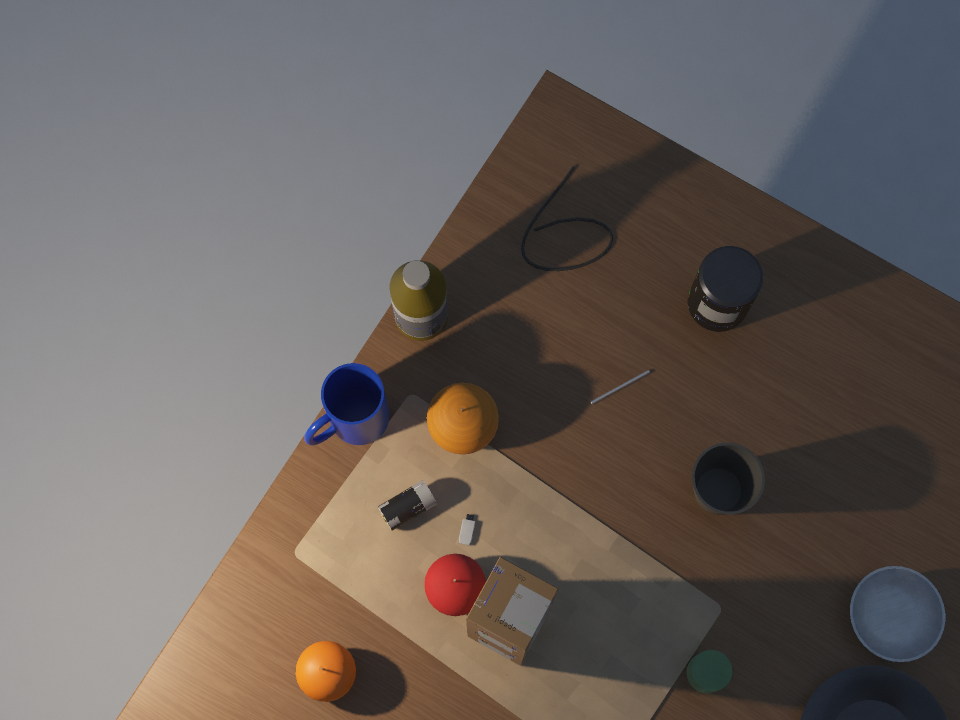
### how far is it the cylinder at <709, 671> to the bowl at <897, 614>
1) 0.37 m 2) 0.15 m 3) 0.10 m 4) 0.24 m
4

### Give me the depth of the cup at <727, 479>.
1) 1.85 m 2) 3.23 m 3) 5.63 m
1

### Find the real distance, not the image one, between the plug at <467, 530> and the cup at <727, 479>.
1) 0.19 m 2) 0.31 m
2

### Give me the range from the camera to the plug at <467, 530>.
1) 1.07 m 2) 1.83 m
2

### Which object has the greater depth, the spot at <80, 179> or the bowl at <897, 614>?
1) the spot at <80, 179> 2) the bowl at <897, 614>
1

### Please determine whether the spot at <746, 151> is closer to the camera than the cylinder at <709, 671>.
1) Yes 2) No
2

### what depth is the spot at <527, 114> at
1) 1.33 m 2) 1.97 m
2

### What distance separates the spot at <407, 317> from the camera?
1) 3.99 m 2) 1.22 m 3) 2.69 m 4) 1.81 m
4

